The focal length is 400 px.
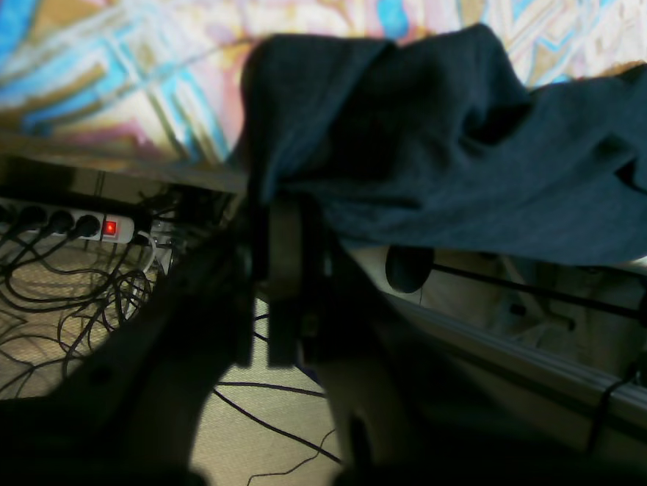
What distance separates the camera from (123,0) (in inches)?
2.80

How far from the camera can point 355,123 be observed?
108 mm

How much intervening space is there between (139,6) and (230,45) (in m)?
0.020

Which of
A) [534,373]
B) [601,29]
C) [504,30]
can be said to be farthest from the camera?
[534,373]

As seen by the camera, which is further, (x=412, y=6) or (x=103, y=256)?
(x=103, y=256)

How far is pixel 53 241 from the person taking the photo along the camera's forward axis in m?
0.687

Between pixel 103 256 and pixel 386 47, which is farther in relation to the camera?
pixel 103 256

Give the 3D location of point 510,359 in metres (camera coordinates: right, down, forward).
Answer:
(0.124, 0.078, 0.282)

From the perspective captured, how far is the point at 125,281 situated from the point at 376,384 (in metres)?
0.825

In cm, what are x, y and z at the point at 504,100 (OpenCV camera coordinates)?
(5.9, -4.7, 14.0)

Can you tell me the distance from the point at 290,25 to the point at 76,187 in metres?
0.759

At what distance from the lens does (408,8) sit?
11.8 centimetres

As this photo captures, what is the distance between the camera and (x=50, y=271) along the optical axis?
0.694 m

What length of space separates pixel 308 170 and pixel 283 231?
2.2 cm

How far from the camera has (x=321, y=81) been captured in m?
0.094

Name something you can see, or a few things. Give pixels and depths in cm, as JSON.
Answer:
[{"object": "power strip", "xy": [43, 222], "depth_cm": 62.3}]

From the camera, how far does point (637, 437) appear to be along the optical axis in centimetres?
24.0

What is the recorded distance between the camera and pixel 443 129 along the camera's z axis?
11.3cm
